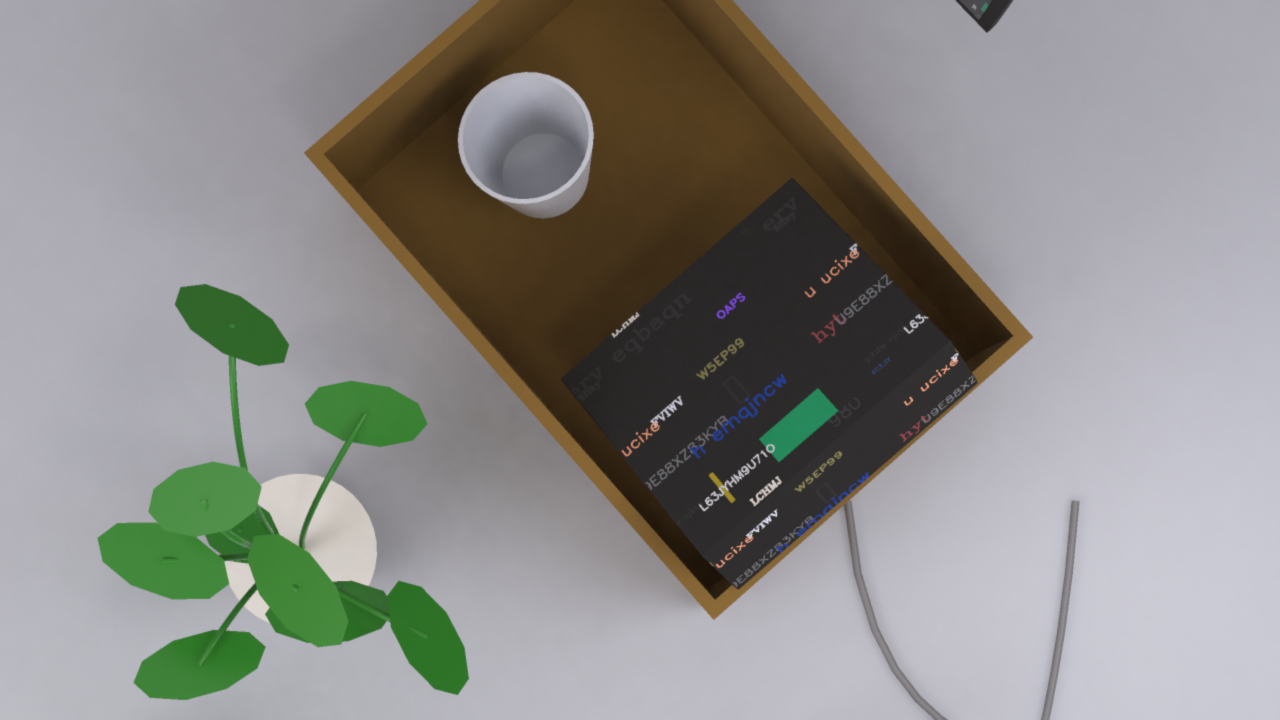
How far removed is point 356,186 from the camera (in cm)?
162.7

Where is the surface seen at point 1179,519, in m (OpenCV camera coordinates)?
(0.365, 0.108, 1.624)

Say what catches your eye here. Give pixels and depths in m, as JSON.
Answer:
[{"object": "box", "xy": [768, 382], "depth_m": 1.440}]

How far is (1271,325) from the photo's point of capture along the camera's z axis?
1.632 metres

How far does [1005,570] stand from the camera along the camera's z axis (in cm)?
162.3

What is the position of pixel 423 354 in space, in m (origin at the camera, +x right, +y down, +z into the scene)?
(-0.147, -0.004, 1.634)

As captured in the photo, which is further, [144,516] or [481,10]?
[144,516]

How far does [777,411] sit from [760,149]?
272 mm

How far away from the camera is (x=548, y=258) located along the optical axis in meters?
1.634

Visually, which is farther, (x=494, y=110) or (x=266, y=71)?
(x=266, y=71)

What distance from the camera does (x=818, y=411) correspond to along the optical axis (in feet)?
4.650

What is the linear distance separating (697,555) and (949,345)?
29.5 centimetres

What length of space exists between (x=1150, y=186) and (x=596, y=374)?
42.2 centimetres

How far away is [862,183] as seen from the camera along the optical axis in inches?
59.57

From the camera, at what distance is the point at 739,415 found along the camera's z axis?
1.438m

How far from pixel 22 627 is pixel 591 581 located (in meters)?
0.387

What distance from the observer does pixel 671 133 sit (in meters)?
1.639

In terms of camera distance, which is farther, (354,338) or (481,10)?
(354,338)
